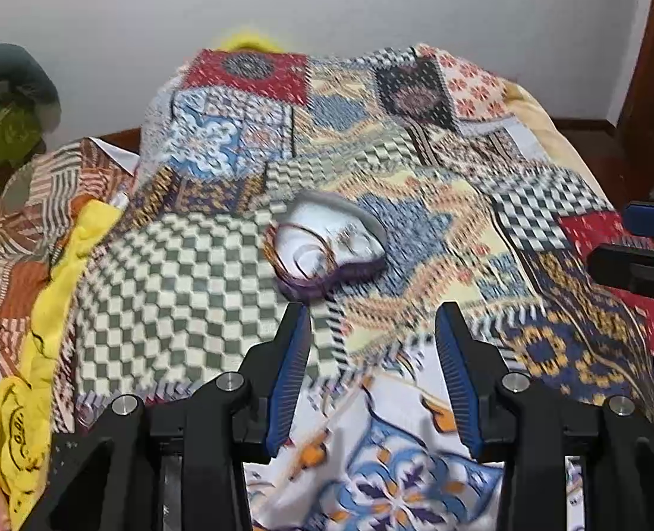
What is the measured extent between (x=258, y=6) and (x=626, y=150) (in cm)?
210.0

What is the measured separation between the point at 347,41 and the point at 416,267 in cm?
132.1

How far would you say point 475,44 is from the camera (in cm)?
131.6

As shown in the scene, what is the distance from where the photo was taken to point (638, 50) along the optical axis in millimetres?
1205

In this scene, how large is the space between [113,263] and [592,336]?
0.434 metres

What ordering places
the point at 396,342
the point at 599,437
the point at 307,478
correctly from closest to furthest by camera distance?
the point at 599,437, the point at 307,478, the point at 396,342

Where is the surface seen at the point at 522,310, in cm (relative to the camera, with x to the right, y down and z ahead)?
(14.5, 3.8, 24.7)

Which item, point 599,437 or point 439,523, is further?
point 439,523

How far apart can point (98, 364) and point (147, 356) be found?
60 millimetres

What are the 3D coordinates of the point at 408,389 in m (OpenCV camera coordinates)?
(0.049, 0.080, 0.218)

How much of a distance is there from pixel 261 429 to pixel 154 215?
0.393 meters

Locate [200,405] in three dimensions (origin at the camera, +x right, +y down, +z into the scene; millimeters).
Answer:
(-29, 31, 74)

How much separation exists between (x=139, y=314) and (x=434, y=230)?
0.282 metres

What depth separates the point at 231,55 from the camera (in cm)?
66.1

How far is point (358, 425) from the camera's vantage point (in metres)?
0.213

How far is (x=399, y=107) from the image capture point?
0.659 m

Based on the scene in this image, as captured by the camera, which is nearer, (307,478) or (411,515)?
(411,515)

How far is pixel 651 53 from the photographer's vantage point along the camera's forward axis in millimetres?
1116

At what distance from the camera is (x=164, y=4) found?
1.028 meters

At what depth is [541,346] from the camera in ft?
0.740

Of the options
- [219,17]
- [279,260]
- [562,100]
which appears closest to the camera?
[279,260]

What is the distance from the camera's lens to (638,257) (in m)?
0.104

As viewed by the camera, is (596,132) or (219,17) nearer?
(219,17)
